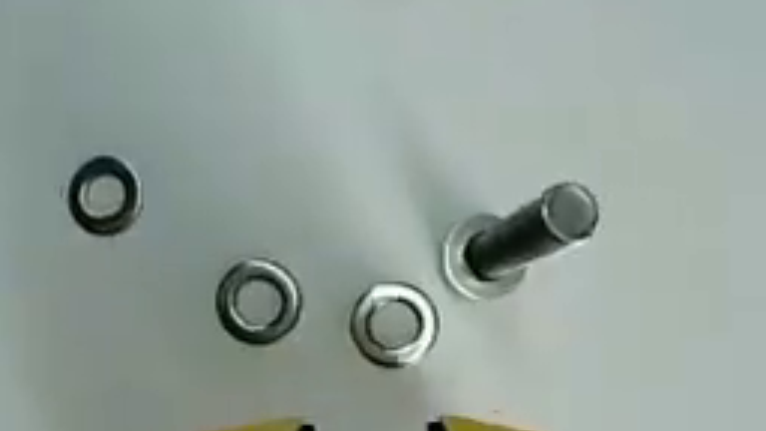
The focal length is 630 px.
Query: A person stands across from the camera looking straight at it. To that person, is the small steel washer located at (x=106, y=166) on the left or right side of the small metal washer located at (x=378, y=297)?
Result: right
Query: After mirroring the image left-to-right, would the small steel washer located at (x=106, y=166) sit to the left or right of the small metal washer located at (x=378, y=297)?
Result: right
